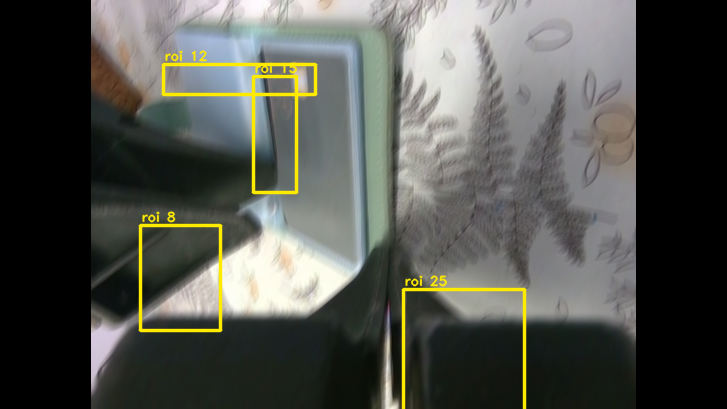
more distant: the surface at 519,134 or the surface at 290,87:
the surface at 290,87
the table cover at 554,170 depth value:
9.8 cm
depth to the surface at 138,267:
17.5 cm
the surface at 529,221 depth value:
10.7 cm
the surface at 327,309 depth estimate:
8.4 cm
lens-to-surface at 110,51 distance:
31.0 cm
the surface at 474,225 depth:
12.1 cm
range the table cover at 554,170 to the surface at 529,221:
1.8 cm
